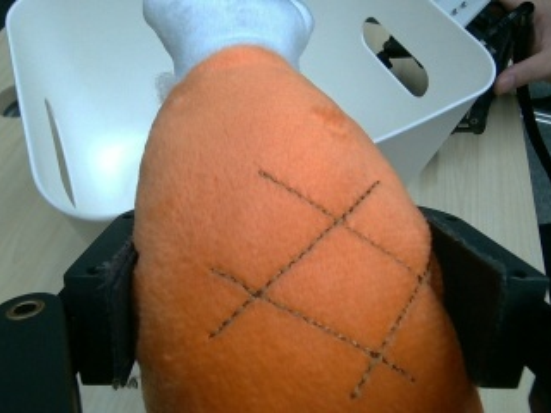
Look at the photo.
Q1. please estimate depth for pixel column 30, row 86
Answer in a sentence.
A1. The camera is separated from pixel column 30, row 86 by 19.7 centimetres.

Q2. What's the distance from my viewpoint to pixel column 155, row 381? Answer in a sentence.
A2. Seen from the camera, pixel column 155, row 381 lies at a depth of 6.7 centimetres.

Q3. Work out which of pixel column 465, row 217 and pixel column 500, row 391 is closer to the camera. Answer in a sentence.
A3. Between pixel column 465, row 217 and pixel column 500, row 391, the lens is nearest to pixel column 500, row 391.

Q4. i need the depth for pixel column 415, row 250
Answer in a sentence.
A4. The camera is separated from pixel column 415, row 250 by 7.7 centimetres.

Q5. Depth of pixel column 71, row 215 from the viewer? Answer in a sentence.
A5. Relative to the camera, pixel column 71, row 215 sits at a depth of 14.4 centimetres.

Q6. Estimate the real-world distance between pixel column 500, row 391 and pixel column 71, row 215. Answer in a sentence.
A6. The distance separating pixel column 500, row 391 and pixel column 71, row 215 is roughly 29.9 centimetres.

Q7. What is the direct line distance between pixel column 219, row 129 and pixel column 415, row 250? Answer in a sentence.
A7. The direct distance between pixel column 219, row 129 and pixel column 415, row 250 works out to 4.6 centimetres.

Q8. How far from the camera would you say pixel column 219, row 129 is? Answer in a sentence.
A8. The distance from the camera to pixel column 219, row 129 is 7.5 centimetres.

